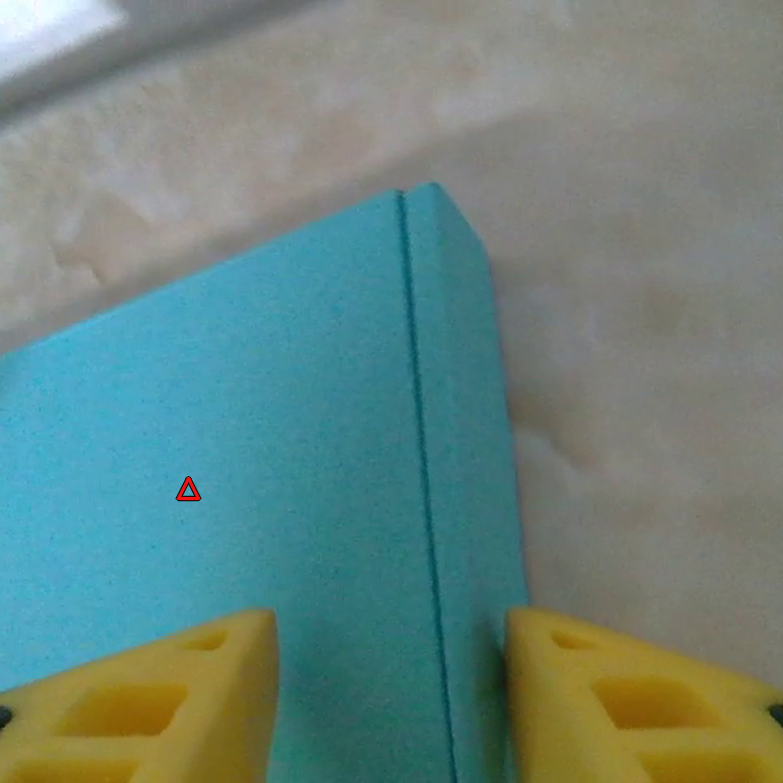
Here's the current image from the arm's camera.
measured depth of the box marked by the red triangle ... 5 in.
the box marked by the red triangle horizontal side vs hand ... Left.
